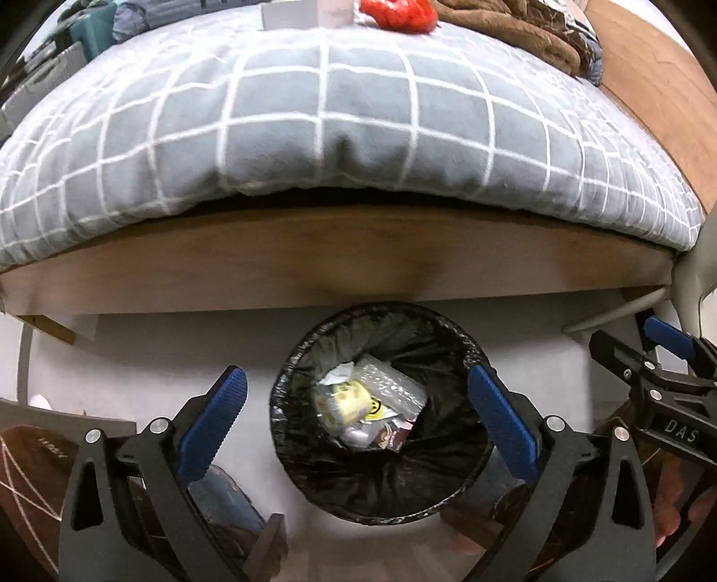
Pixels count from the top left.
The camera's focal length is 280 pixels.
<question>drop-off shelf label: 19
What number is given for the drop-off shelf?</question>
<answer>19</answer>
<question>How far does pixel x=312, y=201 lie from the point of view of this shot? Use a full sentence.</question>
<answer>The camera is separated from pixel x=312, y=201 by 18.8 centimetres.</answer>
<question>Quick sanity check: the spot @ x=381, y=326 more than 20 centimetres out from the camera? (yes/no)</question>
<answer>Yes.</answer>
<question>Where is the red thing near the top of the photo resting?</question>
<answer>The red thing is on the bed with the checked cover.</answer>
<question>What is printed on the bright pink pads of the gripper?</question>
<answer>The pads are blue, not pink.</answer>
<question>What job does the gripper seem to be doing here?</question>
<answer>Putting rubbish in a bin, or tidying up</answer>
